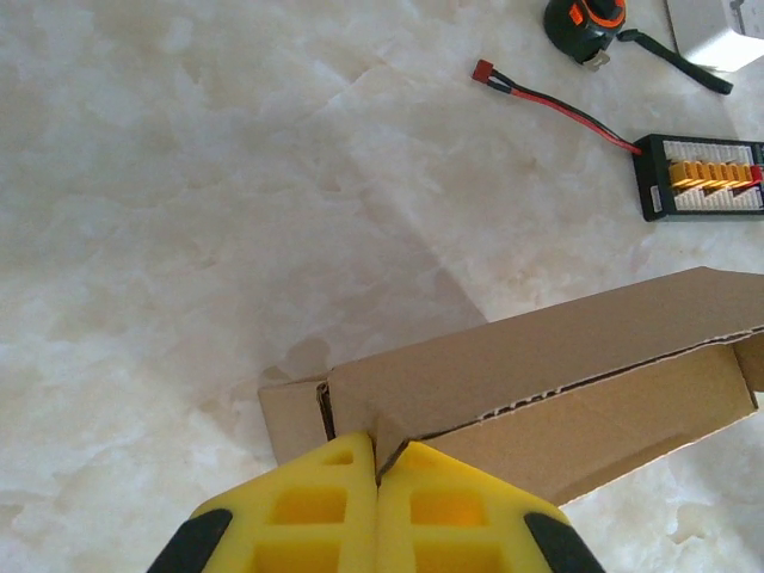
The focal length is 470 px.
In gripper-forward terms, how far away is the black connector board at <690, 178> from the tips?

11.5 inches

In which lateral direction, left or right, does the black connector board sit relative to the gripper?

Right

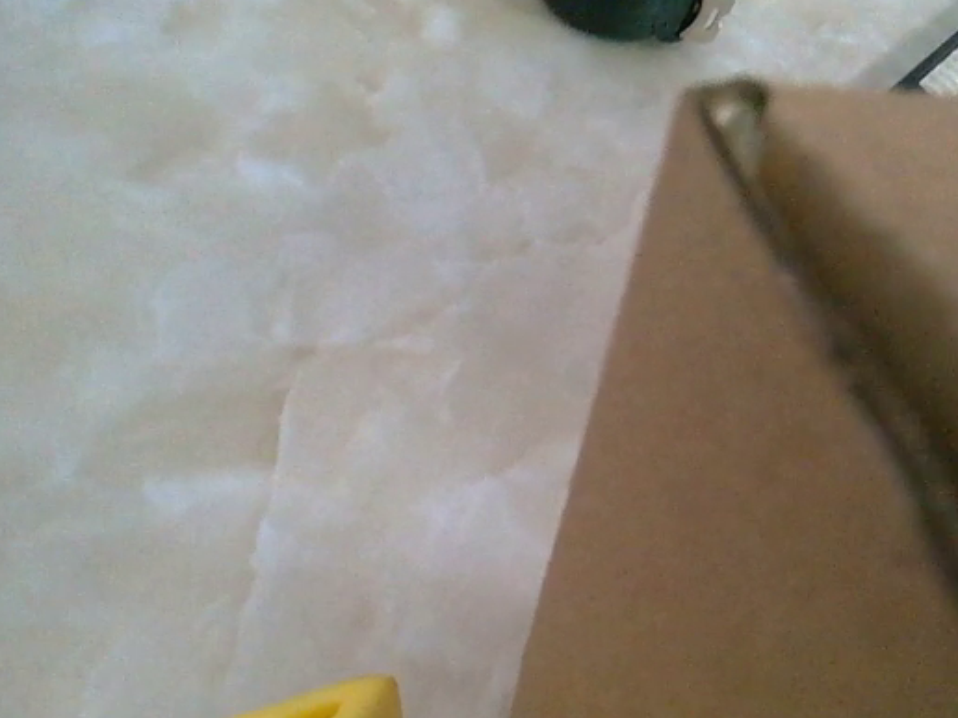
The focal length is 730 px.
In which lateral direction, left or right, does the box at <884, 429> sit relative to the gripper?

Right

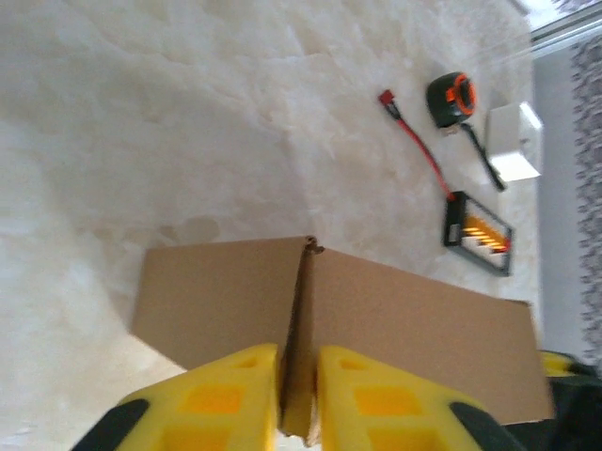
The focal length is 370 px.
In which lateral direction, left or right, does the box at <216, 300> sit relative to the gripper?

Left

